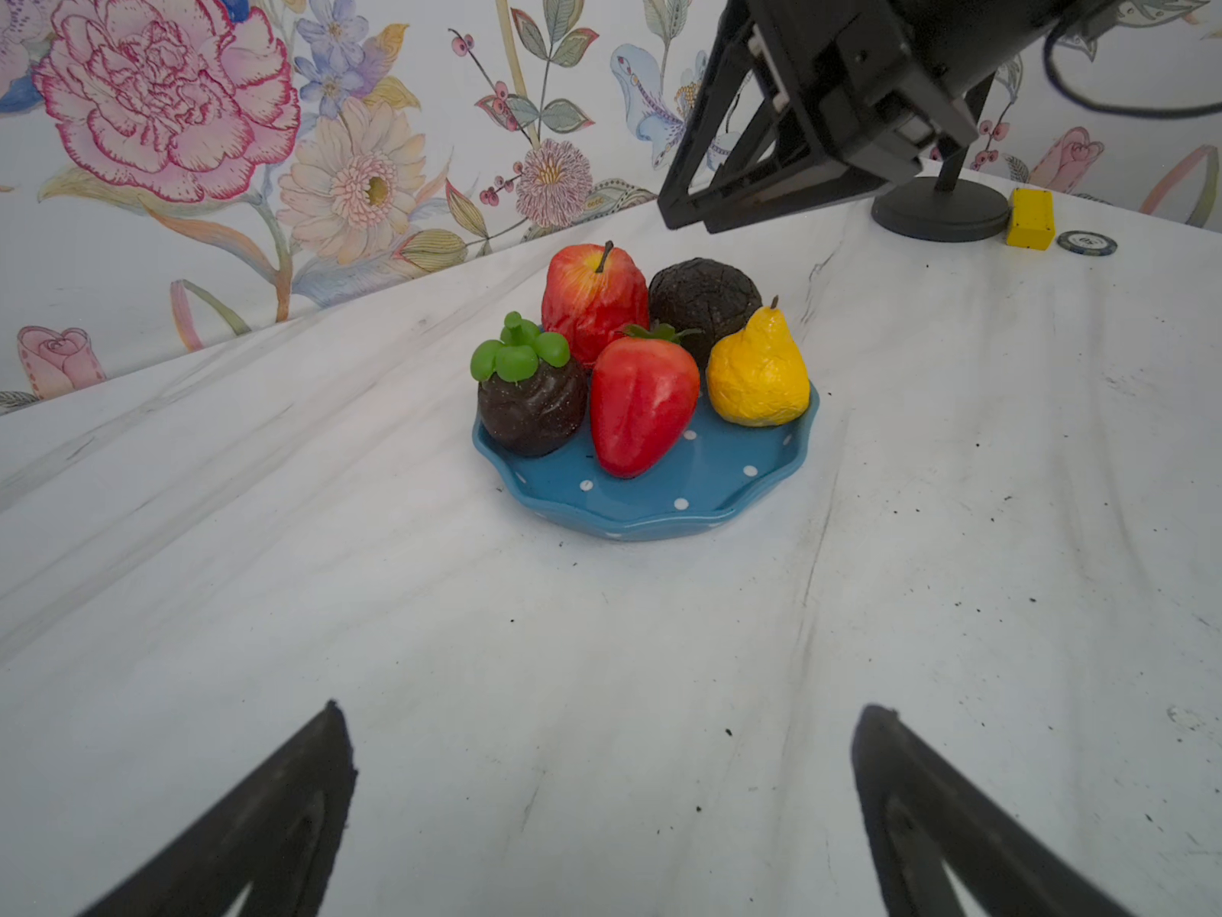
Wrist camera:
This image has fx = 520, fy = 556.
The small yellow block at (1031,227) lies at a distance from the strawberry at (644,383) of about 402 millimetres.
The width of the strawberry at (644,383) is 54 millimetres.
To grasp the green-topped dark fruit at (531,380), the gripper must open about 63 millimetres.
